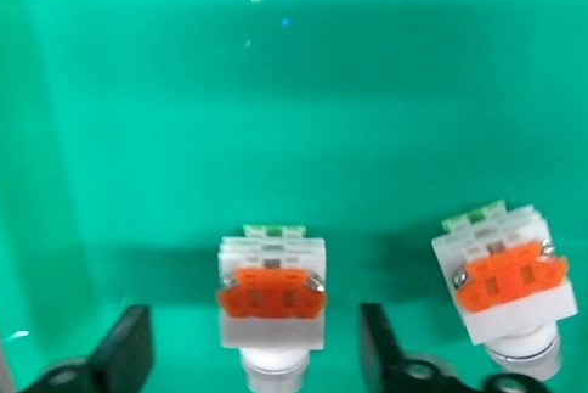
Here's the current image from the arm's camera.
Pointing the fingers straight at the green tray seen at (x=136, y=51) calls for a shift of 0.039 m left and 0.100 m up.
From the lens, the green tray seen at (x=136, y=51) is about 0.154 m away.
